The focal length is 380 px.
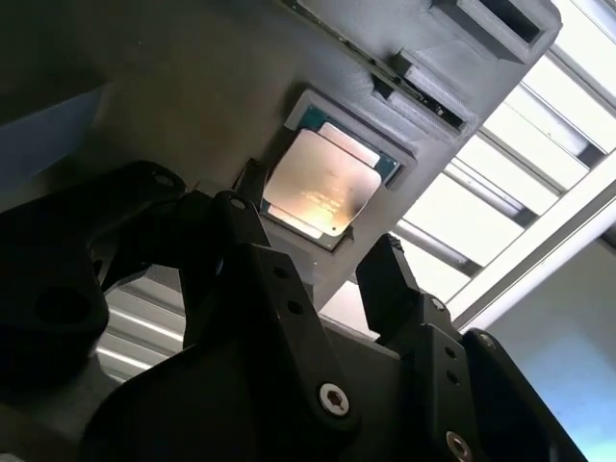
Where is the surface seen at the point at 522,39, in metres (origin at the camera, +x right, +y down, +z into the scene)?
(0.073, -0.065, 0.128)

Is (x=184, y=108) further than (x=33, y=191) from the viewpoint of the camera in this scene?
No

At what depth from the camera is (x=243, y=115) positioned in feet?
0.54

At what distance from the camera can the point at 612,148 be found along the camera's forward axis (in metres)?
0.18

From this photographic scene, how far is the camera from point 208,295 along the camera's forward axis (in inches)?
3.84

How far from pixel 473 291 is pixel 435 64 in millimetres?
135

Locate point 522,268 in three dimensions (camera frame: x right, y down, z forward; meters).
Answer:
(0.123, 0.022, 0.217)

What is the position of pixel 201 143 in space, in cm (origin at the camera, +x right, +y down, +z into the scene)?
(-4.7, -3.9, 17.0)

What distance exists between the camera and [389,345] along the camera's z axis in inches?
4.23

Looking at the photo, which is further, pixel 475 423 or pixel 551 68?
pixel 551 68

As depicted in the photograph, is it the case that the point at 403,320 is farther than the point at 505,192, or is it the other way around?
the point at 505,192

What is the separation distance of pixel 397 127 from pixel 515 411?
0.387ft

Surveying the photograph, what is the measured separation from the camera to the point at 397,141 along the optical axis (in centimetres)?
16.8

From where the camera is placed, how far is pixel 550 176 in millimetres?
188

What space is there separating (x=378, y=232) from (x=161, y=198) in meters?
0.12

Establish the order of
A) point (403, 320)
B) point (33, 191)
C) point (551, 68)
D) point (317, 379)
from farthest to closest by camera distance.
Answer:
point (33, 191) > point (551, 68) > point (403, 320) > point (317, 379)

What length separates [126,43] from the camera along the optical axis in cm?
14.8

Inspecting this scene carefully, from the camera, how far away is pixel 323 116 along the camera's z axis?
0.15 meters

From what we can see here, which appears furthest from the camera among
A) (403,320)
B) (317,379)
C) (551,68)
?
(551,68)

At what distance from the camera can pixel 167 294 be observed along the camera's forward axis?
223 millimetres

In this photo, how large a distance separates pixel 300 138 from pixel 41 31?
0.355ft

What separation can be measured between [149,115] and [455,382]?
15.3 centimetres

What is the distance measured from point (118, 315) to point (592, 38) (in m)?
0.28
